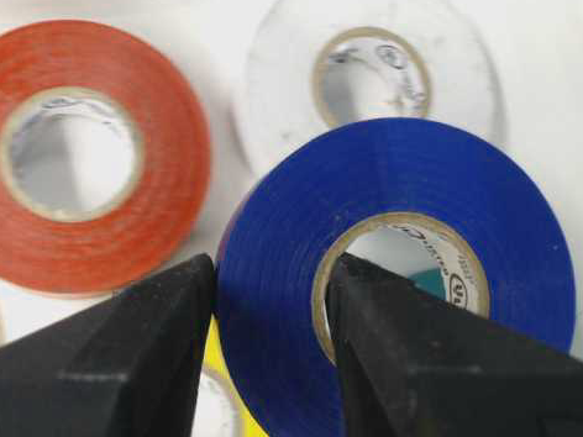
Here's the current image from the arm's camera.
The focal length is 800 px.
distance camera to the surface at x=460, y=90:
26 cm
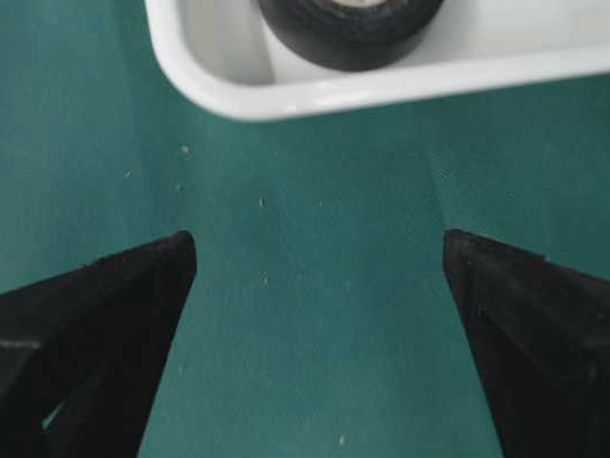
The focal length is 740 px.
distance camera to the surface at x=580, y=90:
29 cm
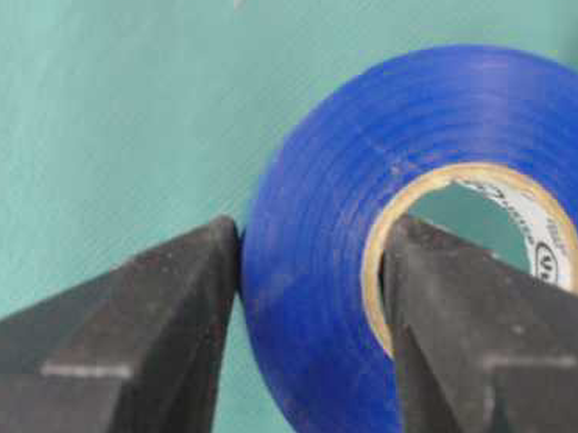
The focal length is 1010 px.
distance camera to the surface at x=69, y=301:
11 cm
